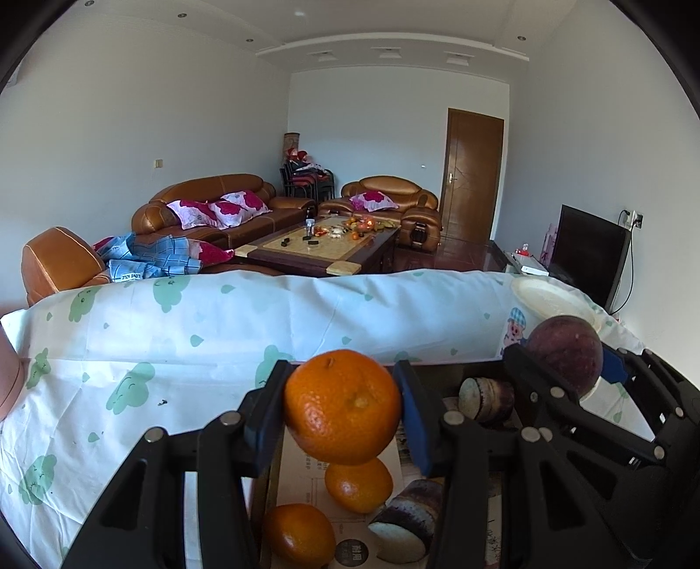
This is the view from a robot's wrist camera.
Check if pixel (285, 482) is closer to camera than pixel (267, 332).
Yes.
How far away from the viewer does pixel (338, 153) sit, in centimetres? A rough figure will do.
384 cm.
How far do you reckon pixel (285, 482) is from pixel (375, 151), in centimetres? A rough figure will do.
432 cm.
What distance is pixel (532, 150) from the camera at, in centimetres? A rough figure will do.
221 cm.
How far back from the lens is pixel (520, 409), in centimetres? A rough figure will do.
18 cm.
Depth of pixel (472, 324) from the viewer, in centimetres? A rough figure will do.
26 cm.
what is distance of pixel (375, 151) to the camera
Report lengths in centimetres. A rough figure will do.
368 cm.
